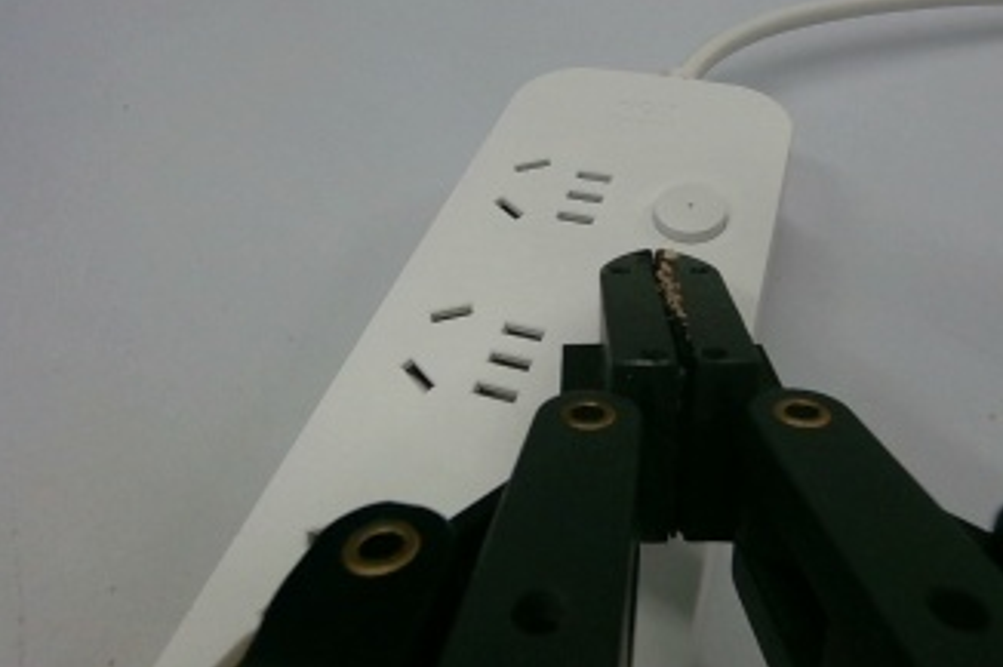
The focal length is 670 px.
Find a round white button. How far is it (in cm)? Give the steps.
Pixel: (690, 216)
Edges: (653, 213), (727, 213)
Span in pixels = 727 - 653 = 74 px
Physical span ≈ 1.4 cm
Depth = focal length · physical span / span in pixels = 670 · 1.4 / 74 = 12.7 cm
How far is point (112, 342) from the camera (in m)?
0.161
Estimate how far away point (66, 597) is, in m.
0.121
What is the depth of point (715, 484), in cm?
7.7
